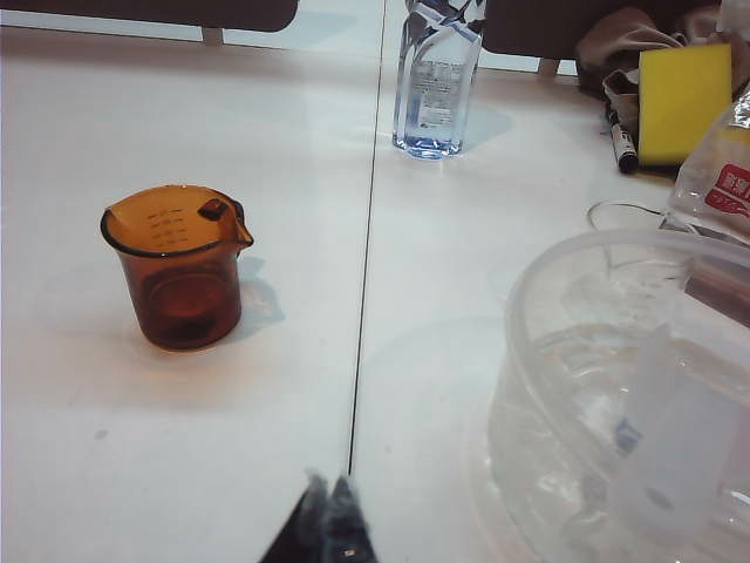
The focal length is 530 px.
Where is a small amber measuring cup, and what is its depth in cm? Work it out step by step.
Pixel: (178, 237)
Endpoints: (158, 186), (220, 337)
Apparent size = √((220 - 158)² + (337 - 186)²) = 163 px
Physical size ≈ 8.0 cm
Distance from the camera = focal length × physical size / apparent size = 530 × 8.0 / 163 = 26.0 cm
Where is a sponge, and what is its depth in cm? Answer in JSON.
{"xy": [686, 81], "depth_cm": 44.3}
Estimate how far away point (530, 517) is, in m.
0.207
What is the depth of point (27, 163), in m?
0.389
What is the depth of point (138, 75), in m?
0.538
